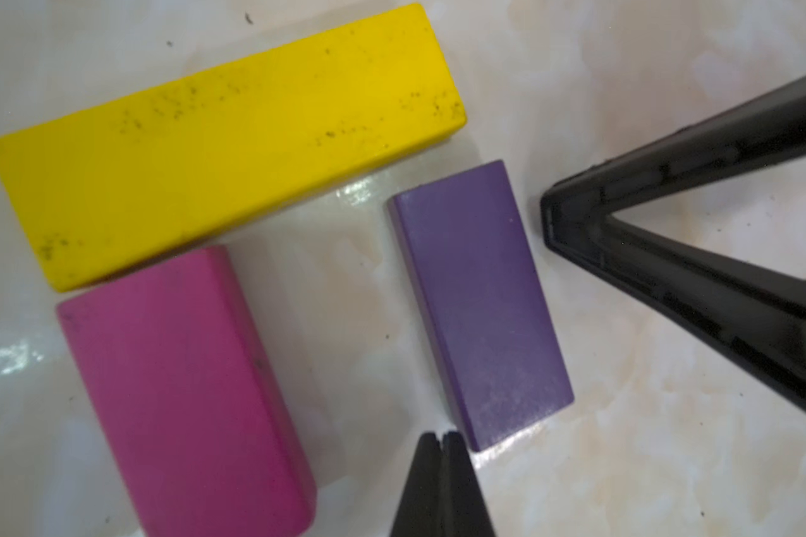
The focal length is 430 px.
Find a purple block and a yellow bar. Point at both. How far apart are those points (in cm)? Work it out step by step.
Purple block: pixel (459, 225), depth: about 9.7 cm
Yellow bar: pixel (143, 173), depth: about 8.3 cm
Offset across the image: about 6.3 cm
Depth offset = 9.7 - 8.3 = 1.4 cm
Total distance = sqrt(offset across the image^2 + depth offset^2) = sqrt(6.3^2 + 1.4^2) = 6.5 cm
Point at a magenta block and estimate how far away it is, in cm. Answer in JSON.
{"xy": [160, 333], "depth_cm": 8.3}
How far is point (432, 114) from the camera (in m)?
0.10
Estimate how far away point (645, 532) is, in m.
0.12
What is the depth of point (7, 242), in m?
0.09
